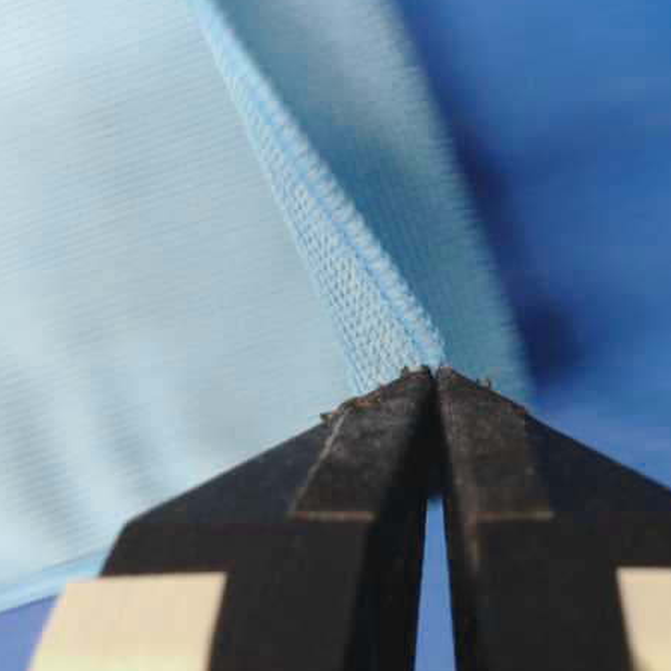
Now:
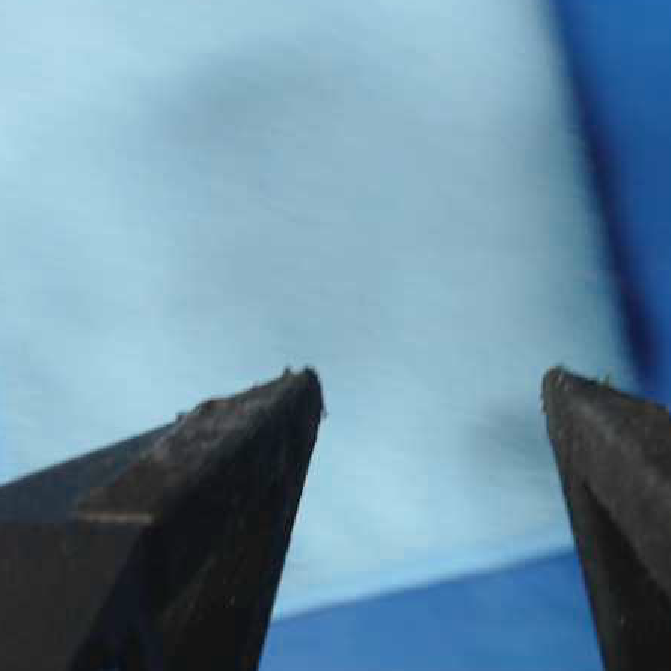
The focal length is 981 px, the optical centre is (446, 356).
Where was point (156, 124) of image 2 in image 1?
out of view
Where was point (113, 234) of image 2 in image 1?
out of view
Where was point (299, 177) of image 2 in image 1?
out of view
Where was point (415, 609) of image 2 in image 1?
out of view
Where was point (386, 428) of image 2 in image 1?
out of view
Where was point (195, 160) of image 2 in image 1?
out of view
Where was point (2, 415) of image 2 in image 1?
out of view
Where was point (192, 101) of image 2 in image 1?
out of view
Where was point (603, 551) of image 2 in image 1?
on the gripper
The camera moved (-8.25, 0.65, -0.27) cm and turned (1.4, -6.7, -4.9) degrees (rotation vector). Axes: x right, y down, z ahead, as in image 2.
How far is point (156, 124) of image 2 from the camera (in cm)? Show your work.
Same point in image 1: out of view, so can't triangulate
Depth ≈ 23.3 cm
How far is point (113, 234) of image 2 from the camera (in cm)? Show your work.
Same point in image 1: out of view, so can't triangulate
Depth ≈ 23.4 cm
